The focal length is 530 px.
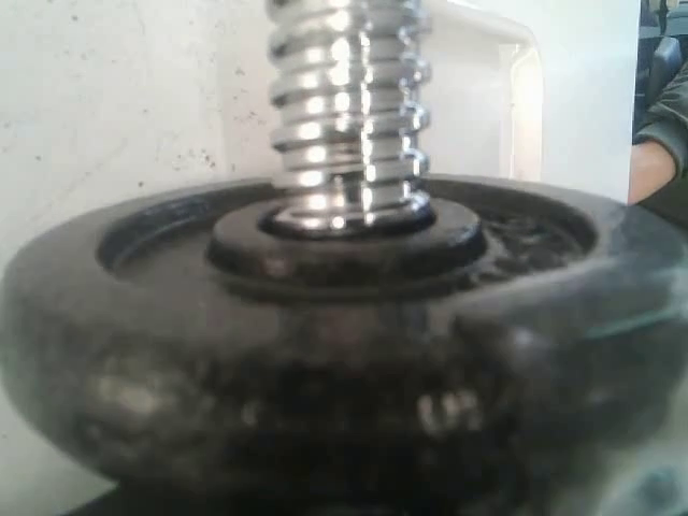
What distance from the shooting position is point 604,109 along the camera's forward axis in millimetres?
432

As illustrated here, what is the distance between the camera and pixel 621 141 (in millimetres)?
487

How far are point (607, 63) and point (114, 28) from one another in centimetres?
43.3

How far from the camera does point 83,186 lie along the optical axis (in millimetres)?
96

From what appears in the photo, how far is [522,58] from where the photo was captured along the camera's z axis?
0.282 metres

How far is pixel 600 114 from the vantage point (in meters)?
0.419

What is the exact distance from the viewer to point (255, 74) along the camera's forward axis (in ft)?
0.423

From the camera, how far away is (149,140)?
106mm

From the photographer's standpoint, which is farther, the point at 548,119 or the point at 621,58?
the point at 621,58

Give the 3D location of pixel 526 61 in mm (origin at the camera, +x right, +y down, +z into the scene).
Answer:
(98, -92, 284)

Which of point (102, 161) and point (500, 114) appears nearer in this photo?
point (102, 161)

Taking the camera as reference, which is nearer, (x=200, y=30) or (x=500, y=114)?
(x=200, y=30)

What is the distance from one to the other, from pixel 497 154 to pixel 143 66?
0.643ft

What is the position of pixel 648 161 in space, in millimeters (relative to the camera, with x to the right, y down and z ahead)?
(316, -74, 550)

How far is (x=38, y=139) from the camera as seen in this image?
0.089m

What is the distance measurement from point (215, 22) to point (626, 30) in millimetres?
484

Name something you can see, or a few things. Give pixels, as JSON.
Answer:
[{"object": "collar", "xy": [344, 261]}, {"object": "threaded rod", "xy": [347, 109]}]

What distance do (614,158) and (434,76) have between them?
32.9cm
